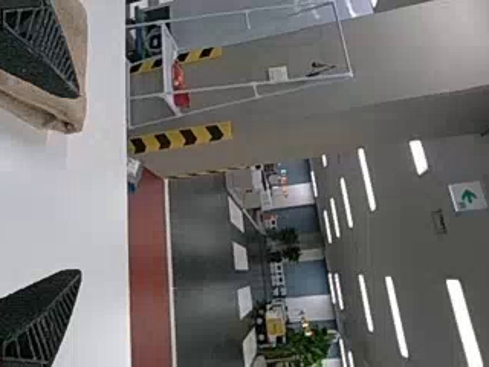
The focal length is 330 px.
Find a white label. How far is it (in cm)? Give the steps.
Location: (468, 191)
Edge pixels: (467, 182), (470, 209)
Size in the image = √((470 − 467)² + (209 − 182)²) = 27 px
Physical size ≈ 22.3 cm
Distance = focal length × physical size ÷ size in the image = 330 × 22.3 ÷ 27 = 272.6 cm
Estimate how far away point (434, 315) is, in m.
4.099
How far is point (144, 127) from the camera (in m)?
2.404
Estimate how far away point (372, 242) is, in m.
6.681
